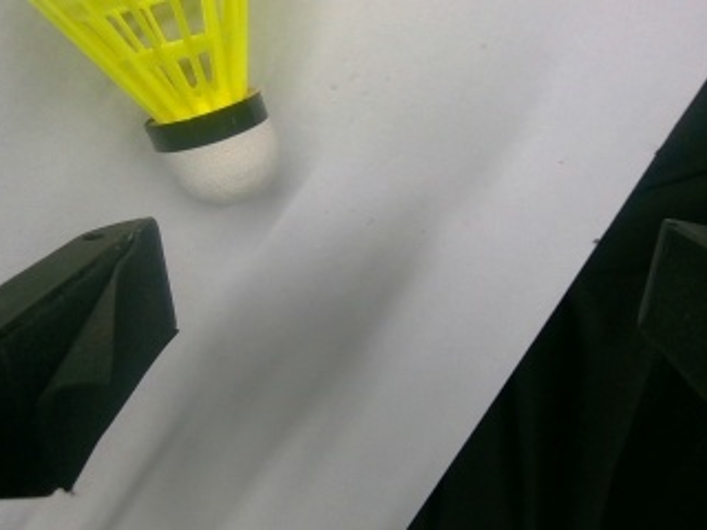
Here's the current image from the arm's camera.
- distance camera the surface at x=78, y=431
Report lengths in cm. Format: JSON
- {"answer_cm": 6.7}
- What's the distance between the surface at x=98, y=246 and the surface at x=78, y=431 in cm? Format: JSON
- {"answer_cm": 2.7}
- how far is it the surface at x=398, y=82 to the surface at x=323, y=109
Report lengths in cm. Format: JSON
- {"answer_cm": 2.3}
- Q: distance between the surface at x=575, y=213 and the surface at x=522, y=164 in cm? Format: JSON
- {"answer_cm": 2.6}
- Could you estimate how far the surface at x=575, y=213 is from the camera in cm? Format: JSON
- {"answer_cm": 15.5}
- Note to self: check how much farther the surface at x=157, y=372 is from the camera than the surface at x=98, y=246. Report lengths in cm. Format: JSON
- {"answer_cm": 6.2}
